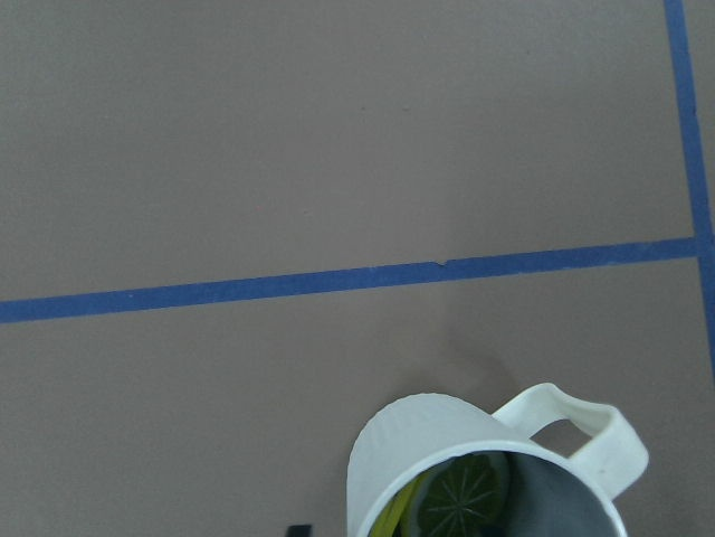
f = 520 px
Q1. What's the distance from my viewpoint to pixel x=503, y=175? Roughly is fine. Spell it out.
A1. twenty-six centimetres

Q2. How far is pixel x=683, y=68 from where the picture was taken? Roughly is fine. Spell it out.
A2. twenty-six centimetres

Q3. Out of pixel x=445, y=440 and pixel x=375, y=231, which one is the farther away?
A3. pixel x=375, y=231

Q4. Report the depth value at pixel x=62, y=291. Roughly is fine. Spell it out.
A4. twenty-four centimetres

